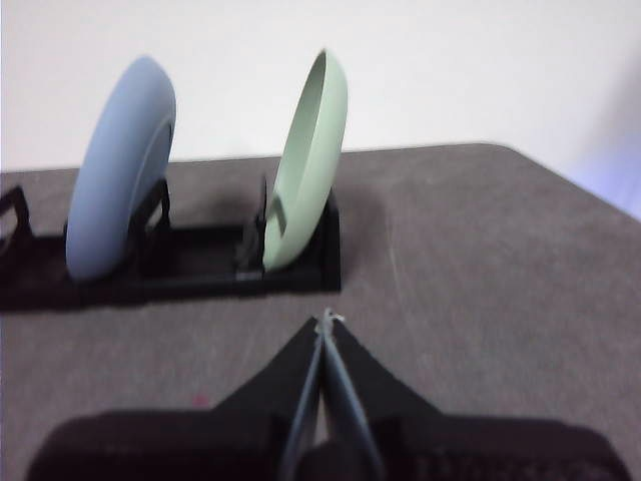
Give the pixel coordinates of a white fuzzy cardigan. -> No white fuzzy cardigan visible.
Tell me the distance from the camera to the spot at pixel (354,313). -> 14.6 inches.
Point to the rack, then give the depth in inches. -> (200,266), 17.0 inches
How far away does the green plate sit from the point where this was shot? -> 12.2 inches.
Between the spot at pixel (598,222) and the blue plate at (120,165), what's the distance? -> 19.1 inches.
